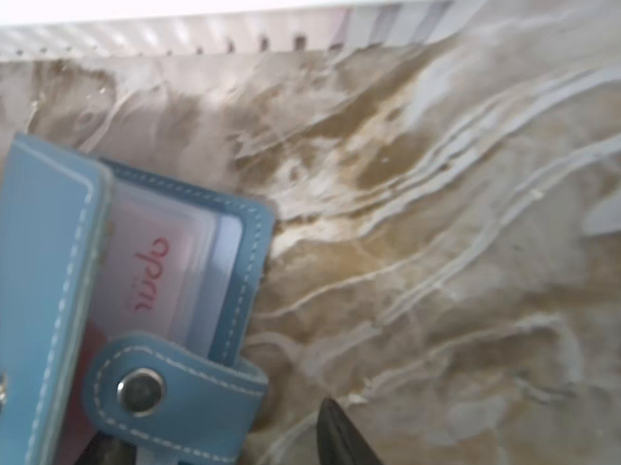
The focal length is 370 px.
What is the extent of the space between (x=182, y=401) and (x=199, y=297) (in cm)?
2.6

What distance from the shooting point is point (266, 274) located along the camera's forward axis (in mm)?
105

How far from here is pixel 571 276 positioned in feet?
0.341

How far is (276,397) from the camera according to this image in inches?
4.11

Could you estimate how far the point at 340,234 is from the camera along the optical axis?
10.5 centimetres

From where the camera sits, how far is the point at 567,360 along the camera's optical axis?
0.104 m

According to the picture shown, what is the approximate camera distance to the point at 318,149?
10.5 cm

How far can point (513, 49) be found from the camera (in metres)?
0.104

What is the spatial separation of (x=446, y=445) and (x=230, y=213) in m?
0.077

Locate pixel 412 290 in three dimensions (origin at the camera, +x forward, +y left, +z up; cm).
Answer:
(10.4, -2.5, -1.4)

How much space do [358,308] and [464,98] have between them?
0.058 m

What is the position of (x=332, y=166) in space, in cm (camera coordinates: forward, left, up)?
(10.5, -0.5, 1.7)

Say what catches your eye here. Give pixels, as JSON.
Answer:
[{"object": "card holder", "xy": [50, 284]}]

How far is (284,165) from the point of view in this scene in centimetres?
10.5

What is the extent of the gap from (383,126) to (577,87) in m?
0.044
